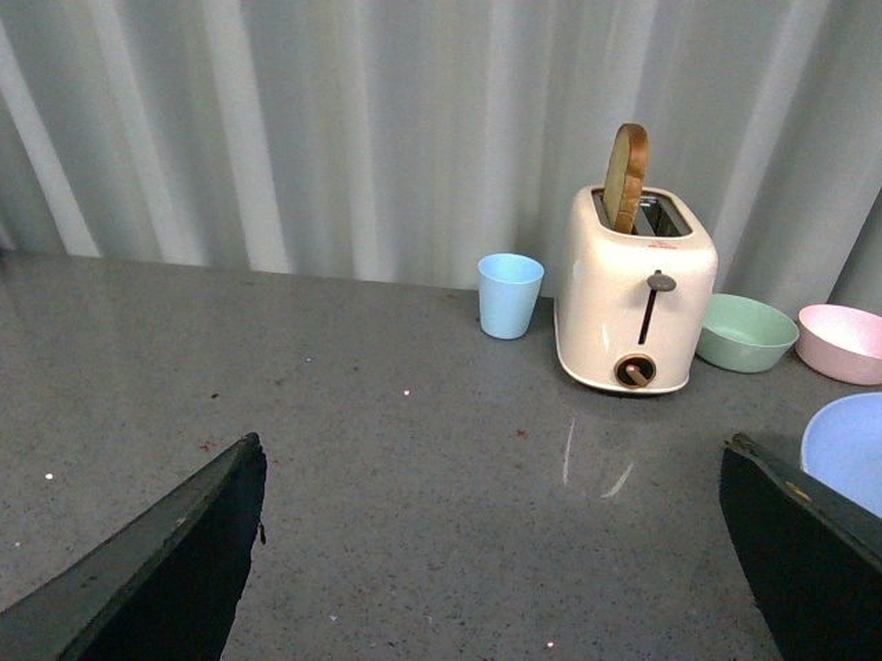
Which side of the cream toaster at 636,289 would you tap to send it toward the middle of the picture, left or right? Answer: right
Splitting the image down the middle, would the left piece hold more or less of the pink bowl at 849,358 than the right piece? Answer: less
